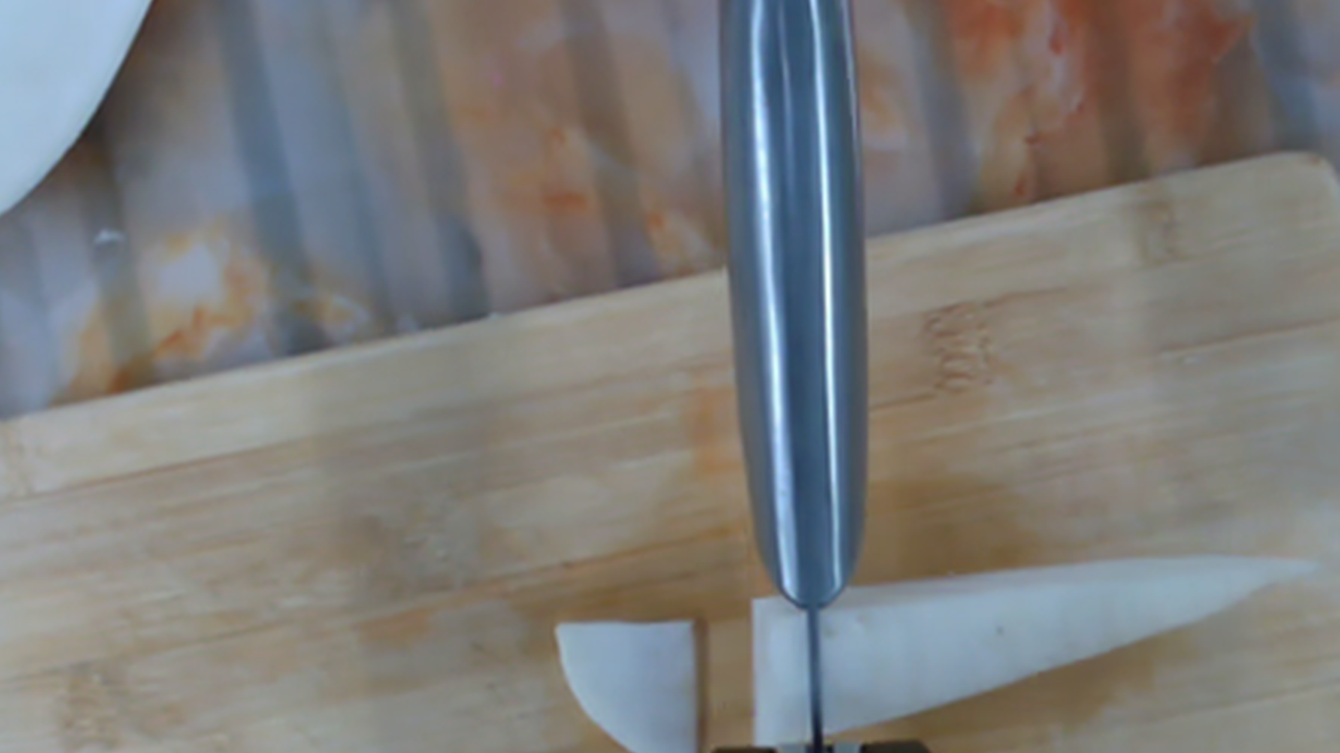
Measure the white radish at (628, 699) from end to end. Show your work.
Actual span ≈ 2.9 cm
Endpoints: (626, 625), (630, 752)
Span in pixels = √((630 - 626)² + (752 - 625)²) = 127 px
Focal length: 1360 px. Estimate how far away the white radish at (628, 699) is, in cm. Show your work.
Depth = focal length · actual span / span in pixels = 1360 · 2.9 / 127 = 31.1 cm
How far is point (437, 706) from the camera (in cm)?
31.5
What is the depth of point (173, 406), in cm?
31.4
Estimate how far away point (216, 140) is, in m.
0.327
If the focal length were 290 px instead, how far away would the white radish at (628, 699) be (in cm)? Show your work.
Depth = focal length · actual span / span in pixels = 290 · 2.9 / 127 = 6.6 cm
